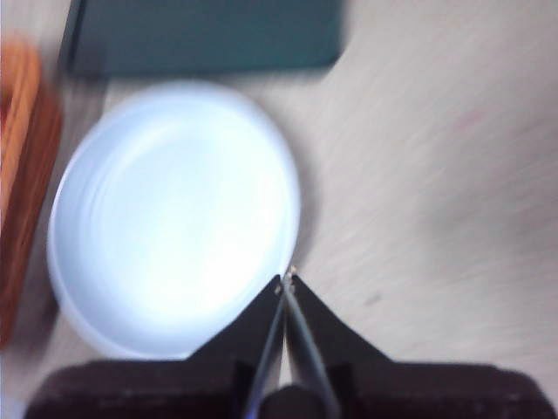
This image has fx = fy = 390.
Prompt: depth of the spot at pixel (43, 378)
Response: 0.31 m

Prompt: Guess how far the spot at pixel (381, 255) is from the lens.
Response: 0.25 m

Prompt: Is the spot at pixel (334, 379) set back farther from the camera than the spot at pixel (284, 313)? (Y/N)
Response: N

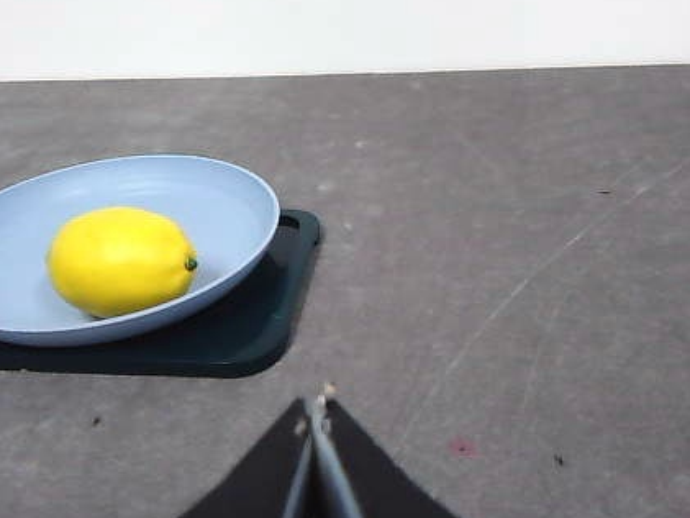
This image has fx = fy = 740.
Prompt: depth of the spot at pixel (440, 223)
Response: 0.47 m

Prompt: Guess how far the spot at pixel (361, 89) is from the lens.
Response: 0.72 m

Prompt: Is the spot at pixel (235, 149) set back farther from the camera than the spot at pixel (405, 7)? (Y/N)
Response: N

